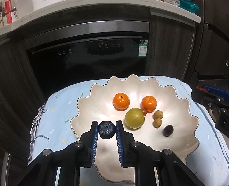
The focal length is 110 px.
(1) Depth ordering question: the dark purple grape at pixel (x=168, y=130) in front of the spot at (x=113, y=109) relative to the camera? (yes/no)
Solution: yes
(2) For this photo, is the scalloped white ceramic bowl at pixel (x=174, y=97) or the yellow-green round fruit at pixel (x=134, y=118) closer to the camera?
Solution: yellow-green round fruit
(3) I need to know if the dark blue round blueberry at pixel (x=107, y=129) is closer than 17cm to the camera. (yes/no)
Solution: yes
